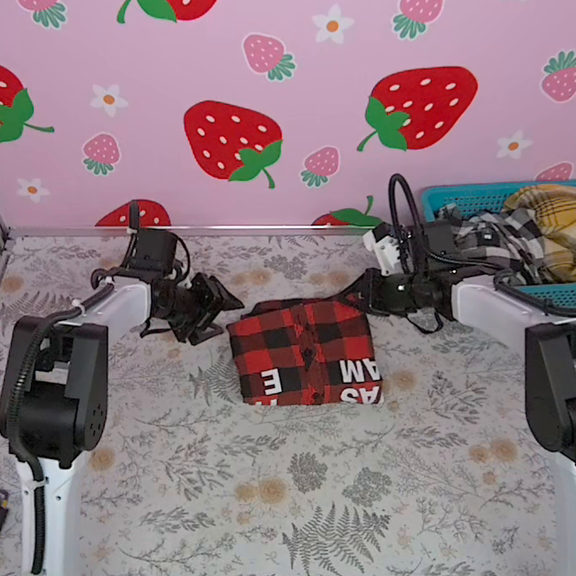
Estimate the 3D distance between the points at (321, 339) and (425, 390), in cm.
19.4
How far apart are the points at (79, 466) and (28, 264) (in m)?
0.671
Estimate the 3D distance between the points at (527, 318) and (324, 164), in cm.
58.2
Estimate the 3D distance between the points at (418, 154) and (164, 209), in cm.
49.8
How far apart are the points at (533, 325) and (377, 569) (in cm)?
41.8
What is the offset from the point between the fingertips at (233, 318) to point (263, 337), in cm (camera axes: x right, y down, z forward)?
5.1, 2.9, -5.8
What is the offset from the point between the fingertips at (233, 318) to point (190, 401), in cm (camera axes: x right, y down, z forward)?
-6.8, 13.4, -4.6
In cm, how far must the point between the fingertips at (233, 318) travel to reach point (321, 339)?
15.8
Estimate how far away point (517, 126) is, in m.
1.101
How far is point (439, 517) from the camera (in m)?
0.880
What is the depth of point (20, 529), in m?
0.630
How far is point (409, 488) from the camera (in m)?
0.908
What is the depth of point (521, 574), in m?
0.831
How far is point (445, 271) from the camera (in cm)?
84.8
